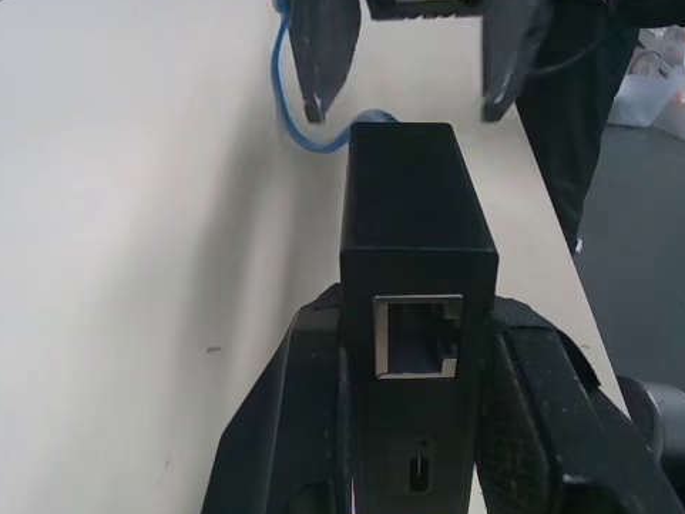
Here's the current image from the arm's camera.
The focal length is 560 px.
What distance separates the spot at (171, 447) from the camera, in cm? 17.9 centimeters, roughly.
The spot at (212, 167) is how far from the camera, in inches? Somewhere near 11.8 inches.
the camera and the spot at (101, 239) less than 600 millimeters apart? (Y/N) Y
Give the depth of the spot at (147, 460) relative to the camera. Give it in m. Close to 0.175 meters.
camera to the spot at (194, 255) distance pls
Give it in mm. That's 247 millimeters.
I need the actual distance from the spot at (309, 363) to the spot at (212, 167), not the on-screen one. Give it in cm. Somewhere around 24.4 centimeters.
